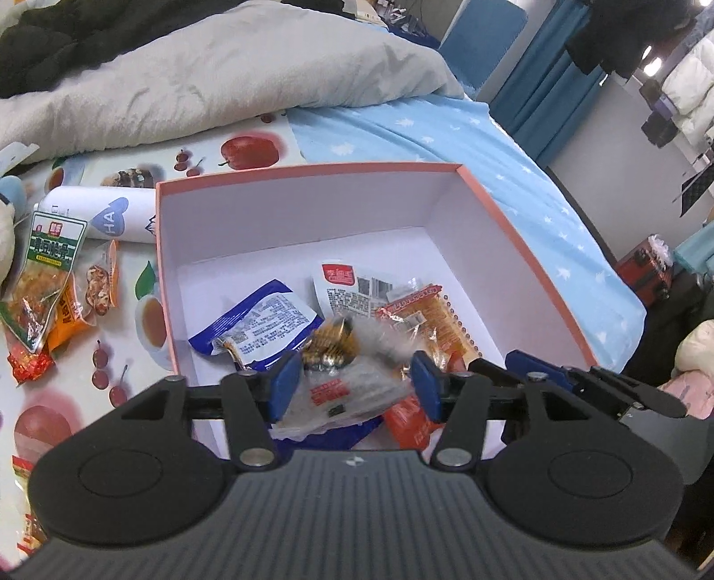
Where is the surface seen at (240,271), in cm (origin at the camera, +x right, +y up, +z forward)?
(-12.2, 0.9, 33.9)

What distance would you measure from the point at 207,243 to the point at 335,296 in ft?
0.47

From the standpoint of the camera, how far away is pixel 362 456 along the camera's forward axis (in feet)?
0.20

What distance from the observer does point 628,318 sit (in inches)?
21.19

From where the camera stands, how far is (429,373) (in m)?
0.12

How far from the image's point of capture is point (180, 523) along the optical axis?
38 mm

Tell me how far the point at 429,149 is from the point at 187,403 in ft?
1.95

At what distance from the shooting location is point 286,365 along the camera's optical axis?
0.389 feet

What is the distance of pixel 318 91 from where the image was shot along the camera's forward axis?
480mm

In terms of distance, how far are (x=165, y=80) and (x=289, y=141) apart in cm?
23.5

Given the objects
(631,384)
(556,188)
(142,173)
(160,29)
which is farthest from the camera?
(556,188)

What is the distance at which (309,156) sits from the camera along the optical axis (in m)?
0.47

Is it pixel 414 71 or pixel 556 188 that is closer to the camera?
pixel 414 71

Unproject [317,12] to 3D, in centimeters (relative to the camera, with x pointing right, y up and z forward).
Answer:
(-9.3, 65.0, 61.4)

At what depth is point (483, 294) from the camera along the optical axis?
389 mm

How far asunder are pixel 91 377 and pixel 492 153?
807 mm

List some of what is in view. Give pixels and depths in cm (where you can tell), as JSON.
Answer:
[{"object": "grey duvet", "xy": [201, 85], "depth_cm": 39.4}, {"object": "pink box", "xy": [491, 245], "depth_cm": 36.2}, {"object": "blue-white pack", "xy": [257, 324], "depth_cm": 28.6}, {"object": "white pack", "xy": [350, 288], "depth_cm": 35.5}, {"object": "white roll", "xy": [103, 219], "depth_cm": 26.7}, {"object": "small red pack", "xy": [29, 364]}]
